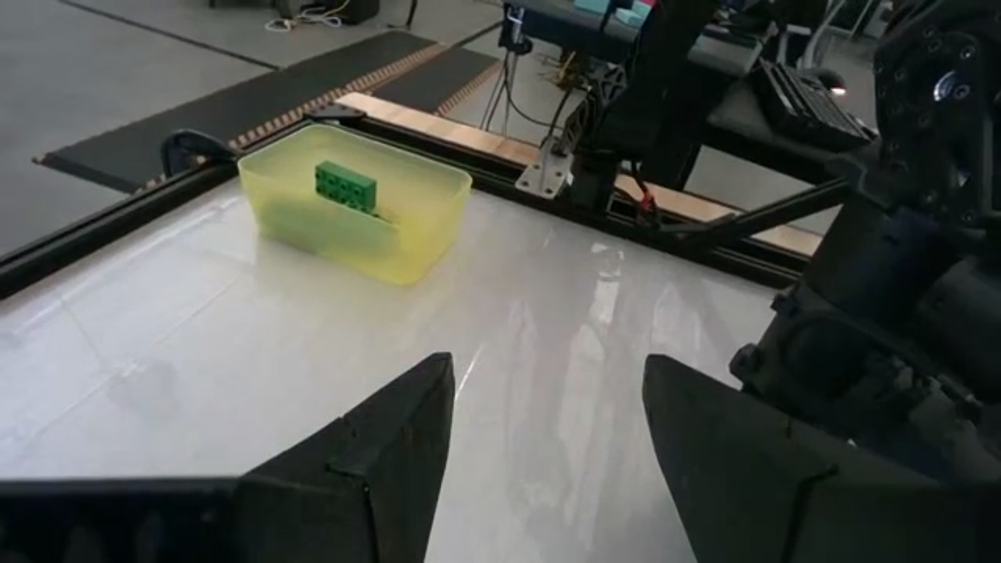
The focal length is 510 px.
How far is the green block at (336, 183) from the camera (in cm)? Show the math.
Real size ≈ 6.7 cm
Edge pixels: (315, 175), (376, 198)
Size in pixels = √((376 - 315)² + (198 - 175)²) = 65 px
Distance = focal length × real size / size in pixels = 510 × 6.7 / 65 = 52.6 cm
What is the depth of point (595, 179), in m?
0.574
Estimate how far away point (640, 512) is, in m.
0.323
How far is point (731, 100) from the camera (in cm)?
92.2
